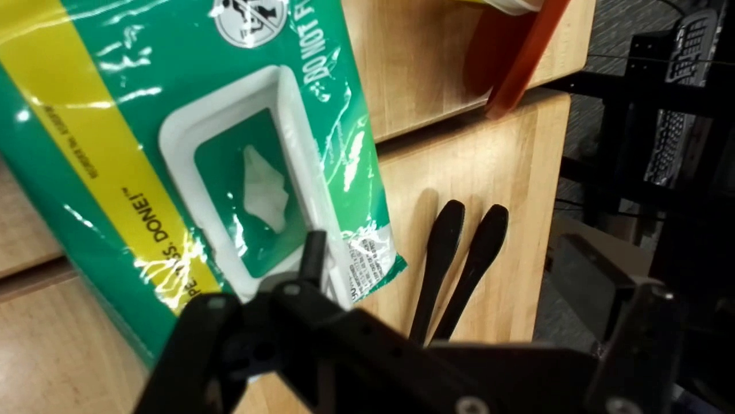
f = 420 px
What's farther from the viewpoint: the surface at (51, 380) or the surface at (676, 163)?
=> surface at (676, 163)
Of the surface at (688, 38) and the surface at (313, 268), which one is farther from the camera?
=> surface at (688, 38)
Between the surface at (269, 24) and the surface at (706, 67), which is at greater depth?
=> surface at (706, 67)
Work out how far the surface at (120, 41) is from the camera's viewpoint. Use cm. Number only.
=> 14.3
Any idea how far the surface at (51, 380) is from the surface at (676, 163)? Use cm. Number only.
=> 139.2
